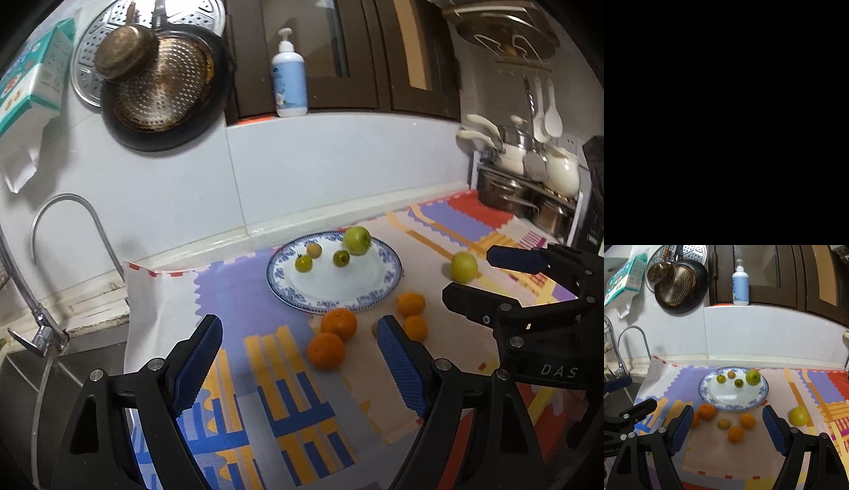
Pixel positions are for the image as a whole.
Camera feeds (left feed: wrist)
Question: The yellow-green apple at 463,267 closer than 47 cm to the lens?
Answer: Yes

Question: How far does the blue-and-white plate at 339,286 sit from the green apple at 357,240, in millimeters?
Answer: About 92 mm

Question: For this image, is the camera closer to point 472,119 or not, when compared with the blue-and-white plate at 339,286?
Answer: No

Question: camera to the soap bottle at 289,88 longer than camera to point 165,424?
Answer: Yes

